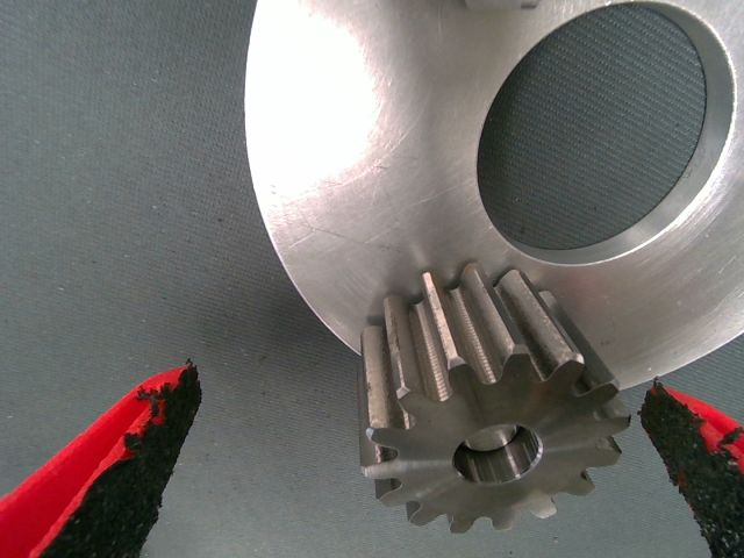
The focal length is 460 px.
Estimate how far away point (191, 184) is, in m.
0.09
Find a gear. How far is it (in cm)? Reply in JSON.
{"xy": [486, 415], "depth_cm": 7.9}
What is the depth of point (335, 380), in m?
0.12
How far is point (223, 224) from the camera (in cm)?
9.9
